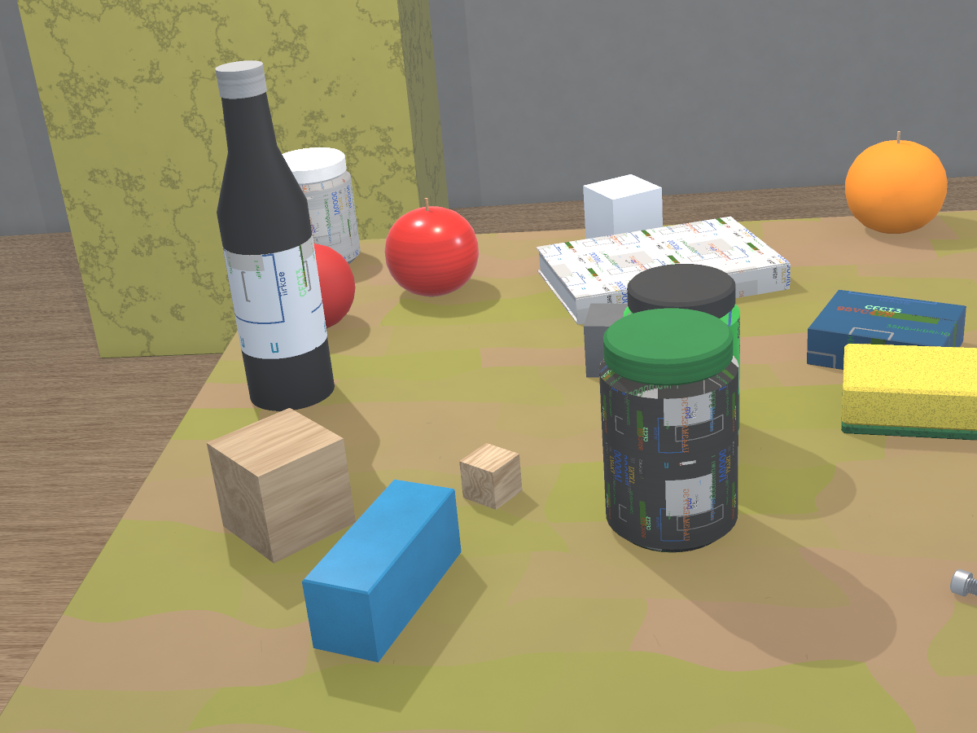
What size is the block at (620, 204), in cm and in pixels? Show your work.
Actual span: about 6.7 cm
Opposite edges: (584, 210), (661, 198)
Span in pixels = sqrt((661 - 584)^2 + (210 - 198)^2) = 78 px
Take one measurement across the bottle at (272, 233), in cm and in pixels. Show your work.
Actual span: about 5.8 cm
Opposite edges: (222, 242), (310, 228)
Span in pixels = sqrt((310 - 222)^2 + (242 - 228)^2) = 89 px
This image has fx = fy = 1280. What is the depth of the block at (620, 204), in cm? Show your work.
Distance from the camera = focal length * actual span / span in pixels = 1280 * 6.7 / 78 = 109.9 cm
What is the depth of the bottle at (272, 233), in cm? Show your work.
Distance from the camera = focal length * actual span / span in pixels = 1280 * 5.8 / 89 = 83.4 cm
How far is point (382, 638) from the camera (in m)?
0.630
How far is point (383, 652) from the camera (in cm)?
63.4
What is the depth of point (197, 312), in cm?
308.8
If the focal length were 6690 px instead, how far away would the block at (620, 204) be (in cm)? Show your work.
Distance from the camera = focal length * actual span / span in pixels = 6690 * 6.7 / 78 = 574.7 cm
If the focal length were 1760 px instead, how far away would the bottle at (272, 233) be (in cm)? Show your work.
Distance from the camera = focal length * actual span / span in pixels = 1760 * 5.8 / 89 = 114.7 cm
